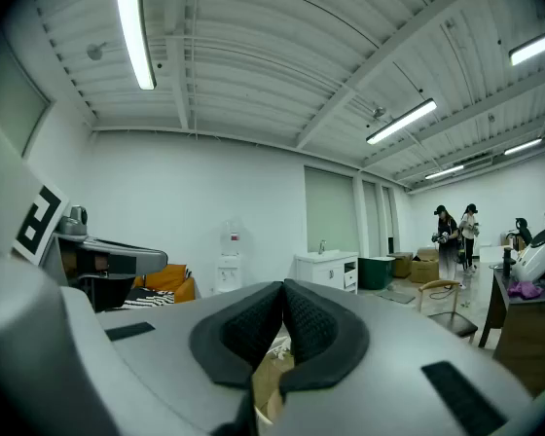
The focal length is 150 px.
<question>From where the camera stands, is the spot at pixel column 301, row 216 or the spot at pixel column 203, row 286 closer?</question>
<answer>spot at pixel column 203, row 286</answer>
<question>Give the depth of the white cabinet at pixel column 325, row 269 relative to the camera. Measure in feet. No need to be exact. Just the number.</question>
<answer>7</answer>
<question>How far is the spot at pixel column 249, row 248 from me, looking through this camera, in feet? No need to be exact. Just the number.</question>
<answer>7</answer>
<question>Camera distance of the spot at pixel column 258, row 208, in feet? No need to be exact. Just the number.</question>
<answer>8</answer>
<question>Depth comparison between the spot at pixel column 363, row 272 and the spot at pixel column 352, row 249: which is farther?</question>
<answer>spot at pixel column 352, row 249</answer>
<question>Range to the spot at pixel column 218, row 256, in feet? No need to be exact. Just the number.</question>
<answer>6</answer>
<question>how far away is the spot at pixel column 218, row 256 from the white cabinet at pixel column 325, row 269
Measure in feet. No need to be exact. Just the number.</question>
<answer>5</answer>
